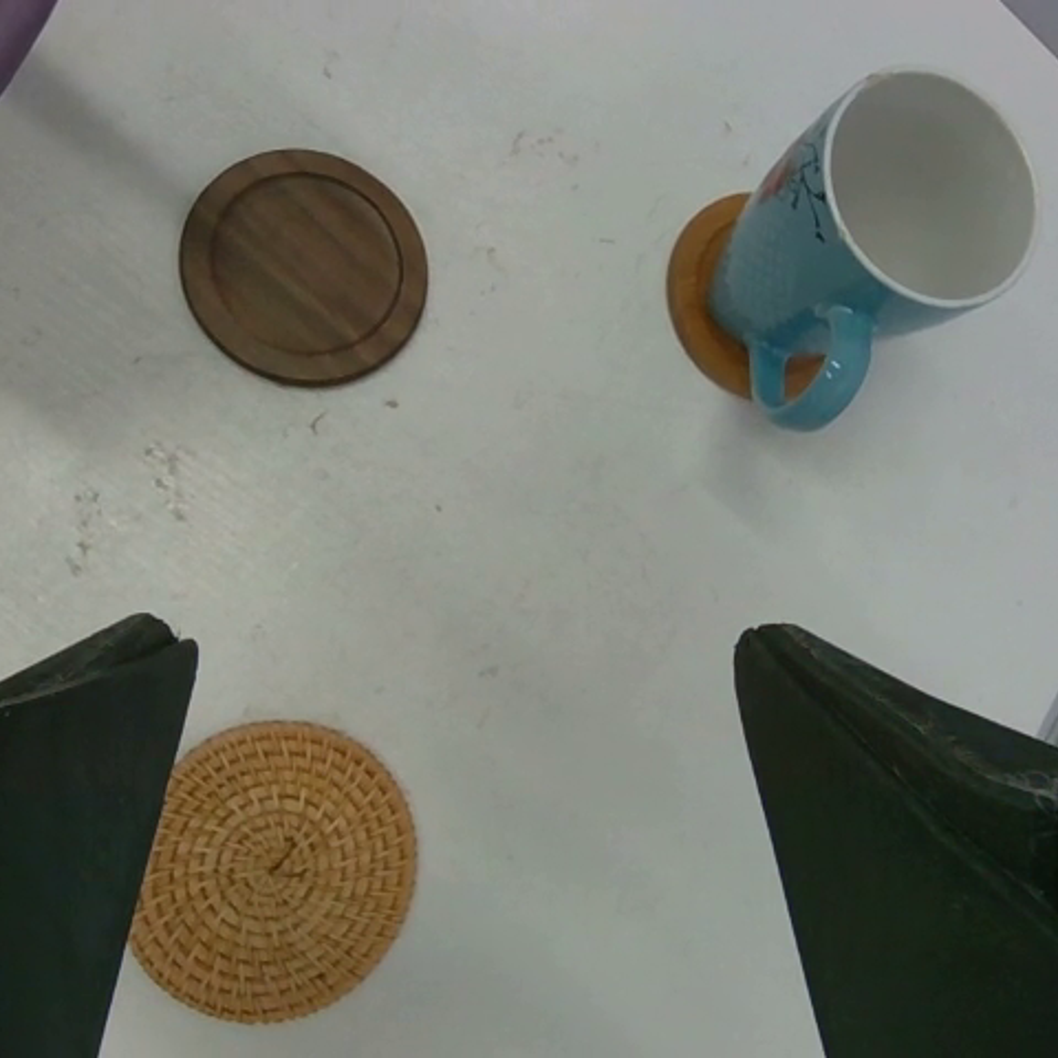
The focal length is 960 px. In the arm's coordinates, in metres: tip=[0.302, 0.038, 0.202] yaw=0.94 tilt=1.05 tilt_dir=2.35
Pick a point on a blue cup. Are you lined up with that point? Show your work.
Blue cup: at (884, 232)
Going straight down, the gripper lands at: (317, 662)
Error right in the image ~ 0.202 m
Error up in the image ~ 0.160 m
Image right, in the arm's axes = (cos(yaw), sin(yaw)) = (cos(0.94), sin(0.94)) = (0.590, 0.808)
Image up, in the arm's axes = (-sin(yaw), cos(yaw)) = (-0.808, 0.590)
Move = error right * image right + error up * image up = 0.202 * (0.590, 0.808) + 0.160 * (-0.808, 0.590) = (-0.010, 0.258) m
New position = tip + move = (0.302, 0.038) + (-0.010, 0.258) = (0.292, 0.296) m
Length of the move = sqrt((-0.010)**2 + 0.258**2) = 0.258 m
Lined up (within 0.02 m)? 0.258 >= 0.02, so no
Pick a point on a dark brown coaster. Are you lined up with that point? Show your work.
Dark brown coaster: at (300, 241)
Going straight down, the gripper lands at: (317, 662)
Error right in the image ~ -0.010 m
Error up in the image ~ 0.153 m
Image right, in the arm's axes = (cos(yaw), sin(yaw)) = (cos(0.94), sin(0.94)) = (0.590, 0.808)
Image up, in the arm's axes = (-sin(yaw), cos(yaw)) = (-0.808, 0.590)
Move = error right * image right + error up * image up = -0.010 * (0.590, 0.808) + 0.153 * (-0.808, 0.590) = (-0.130, 0.082) m
New position = tip + move = (0.302, 0.038) + (-0.130, 0.082) = (0.172, 0.120) m
Length of the move = sqrt((-0.130)**2 + 0.082**2) = 0.154 m
Lined up (within 0.02 m)? 0.154 >= 0.02, so no
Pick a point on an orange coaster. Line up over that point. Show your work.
Orange coaster: at (715, 351)
Going straight down, the gripper lands at: (317, 662)
Error right in the image ~ 0.159 m
Error up in the image ~ 0.128 m
Image right, in the arm's axes = (cos(yaw), sin(yaw)) = (cos(0.94), sin(0.94)) = (0.590, 0.808)
Image up, in the arm's axes = (-sin(yaw), cos(yaw)) = (-0.808, 0.590)
Move = error right * image right + error up * image up = 0.159 * (0.590, 0.808) + 0.128 * (-0.808, 0.590) = (-0.010, 0.204) m
New position = tip + move = (0.302, 0.038) + (-0.010, 0.204) = (0.292, 0.242) m
Length of the move = sqrt((-0.010)**2 + 0.204**2) = 0.204 m
Lined up before moving (within 0.02 m)? 0.204 >= 0.02, so no
